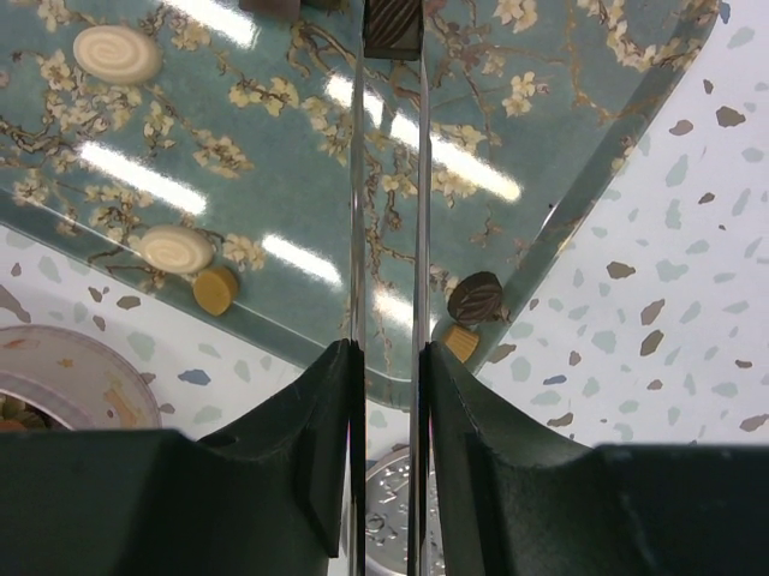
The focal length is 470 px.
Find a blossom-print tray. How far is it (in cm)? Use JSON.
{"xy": [225, 147], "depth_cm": 25.2}
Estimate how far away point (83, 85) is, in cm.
23.7
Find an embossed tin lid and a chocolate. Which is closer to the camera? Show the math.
Embossed tin lid: at (388, 474), depth ≈ 33.4 cm
Chocolate: at (476, 297), depth ≈ 27.8 cm
Depths: 27.8 < 33.4
Closer: chocolate
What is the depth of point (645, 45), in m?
0.256
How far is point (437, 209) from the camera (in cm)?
27.3
